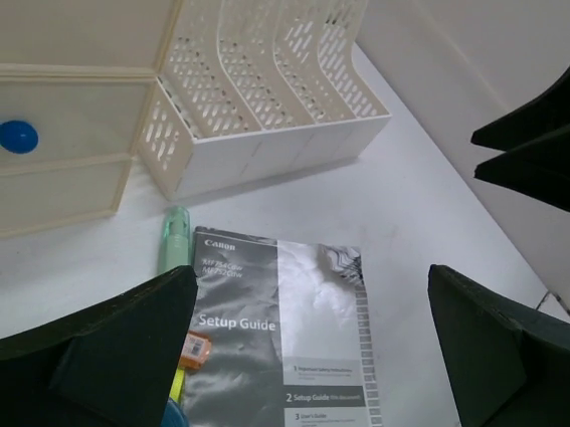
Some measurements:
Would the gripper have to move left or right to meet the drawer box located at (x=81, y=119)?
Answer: Left
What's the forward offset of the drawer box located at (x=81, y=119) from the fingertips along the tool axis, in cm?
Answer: Approximately 12.9 cm
